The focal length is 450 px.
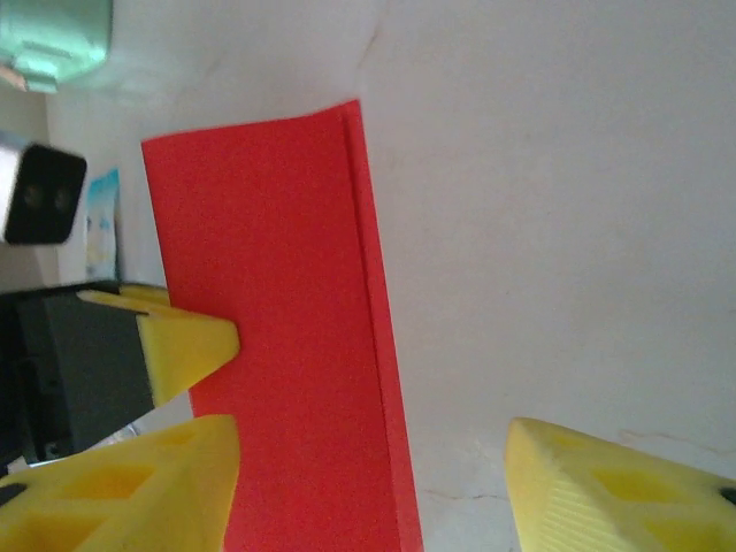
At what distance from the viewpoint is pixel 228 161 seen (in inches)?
7.30

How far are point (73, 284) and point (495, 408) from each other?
0.188m

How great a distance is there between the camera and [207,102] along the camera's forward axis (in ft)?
0.915

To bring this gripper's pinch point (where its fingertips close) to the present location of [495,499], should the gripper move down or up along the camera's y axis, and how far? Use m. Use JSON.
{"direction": "down", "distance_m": 0.045}

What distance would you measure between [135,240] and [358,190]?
28.0 cm

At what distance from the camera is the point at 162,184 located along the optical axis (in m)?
0.188

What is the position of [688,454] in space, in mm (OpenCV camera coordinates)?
(83, 46, 115)

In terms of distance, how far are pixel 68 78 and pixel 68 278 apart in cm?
26.0

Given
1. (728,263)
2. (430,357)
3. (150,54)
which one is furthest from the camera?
(150,54)

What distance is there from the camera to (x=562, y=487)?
0.221 ft

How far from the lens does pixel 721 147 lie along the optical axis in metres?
0.105

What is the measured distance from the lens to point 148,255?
371 mm

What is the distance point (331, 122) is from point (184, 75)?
0.164 metres

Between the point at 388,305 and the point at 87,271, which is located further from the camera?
the point at 87,271

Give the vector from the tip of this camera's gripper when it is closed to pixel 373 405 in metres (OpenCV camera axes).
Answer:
(0.002, 0.021, 0.097)

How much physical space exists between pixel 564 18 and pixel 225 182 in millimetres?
133

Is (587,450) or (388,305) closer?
(587,450)

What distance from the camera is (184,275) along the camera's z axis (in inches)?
7.39

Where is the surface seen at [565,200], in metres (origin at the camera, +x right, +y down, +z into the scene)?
(0.058, -0.022, 0.132)

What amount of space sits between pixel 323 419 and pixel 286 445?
0.76 inches

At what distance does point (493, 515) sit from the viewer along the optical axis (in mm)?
158

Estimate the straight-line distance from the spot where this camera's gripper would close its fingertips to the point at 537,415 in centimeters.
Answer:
7.4

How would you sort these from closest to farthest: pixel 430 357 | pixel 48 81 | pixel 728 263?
pixel 728 263
pixel 430 357
pixel 48 81

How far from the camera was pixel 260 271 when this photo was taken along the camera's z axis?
0.187 m

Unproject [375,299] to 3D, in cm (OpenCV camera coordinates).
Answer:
(0.4, 1.0, 19.0)

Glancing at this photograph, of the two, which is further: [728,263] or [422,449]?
[422,449]

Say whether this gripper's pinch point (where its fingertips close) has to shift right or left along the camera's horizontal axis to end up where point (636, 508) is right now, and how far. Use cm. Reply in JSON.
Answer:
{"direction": "right", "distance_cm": 3.5}
